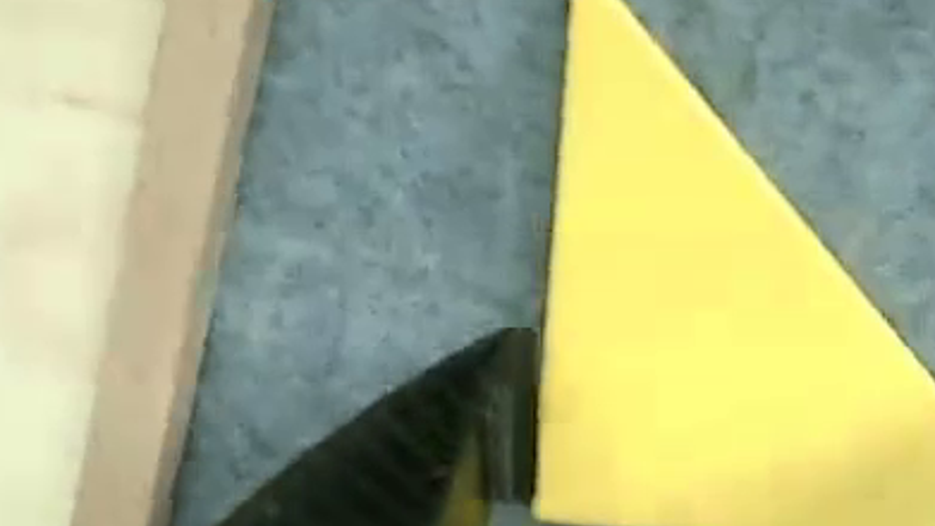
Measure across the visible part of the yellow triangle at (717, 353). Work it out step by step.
True size ≈ 4.8 cm
Edges: (534, 505), (833, 258)
Size in the image = √((833 - 534)² + (505 - 258)²) = 388 px
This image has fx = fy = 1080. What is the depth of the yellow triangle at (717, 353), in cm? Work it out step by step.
Depth = focal length · true size / size in the image = 1080 · 4.8 / 388 = 13.4 cm
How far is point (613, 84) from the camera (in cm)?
12.7
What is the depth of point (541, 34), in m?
0.131
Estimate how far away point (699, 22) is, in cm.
13.1
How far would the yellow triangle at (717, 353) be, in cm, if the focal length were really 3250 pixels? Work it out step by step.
Depth = focal length · true size / size in the image = 3250 · 4.8 / 388 = 40.2 cm
